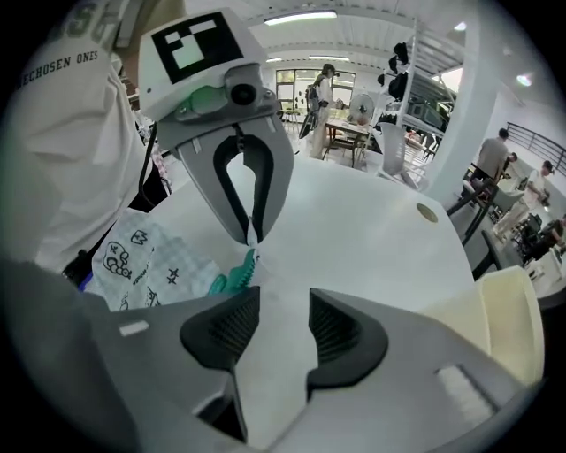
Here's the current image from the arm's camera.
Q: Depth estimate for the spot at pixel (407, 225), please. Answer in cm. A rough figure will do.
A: 19 centimetres
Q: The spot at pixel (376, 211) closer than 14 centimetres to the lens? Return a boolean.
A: false
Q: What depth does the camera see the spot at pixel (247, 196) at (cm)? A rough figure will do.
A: 24 centimetres
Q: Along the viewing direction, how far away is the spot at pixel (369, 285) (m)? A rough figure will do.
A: 0.13 metres
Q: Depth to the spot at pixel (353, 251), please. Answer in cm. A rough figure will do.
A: 16 centimetres
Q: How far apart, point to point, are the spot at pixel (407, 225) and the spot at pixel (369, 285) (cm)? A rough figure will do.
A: 15 centimetres
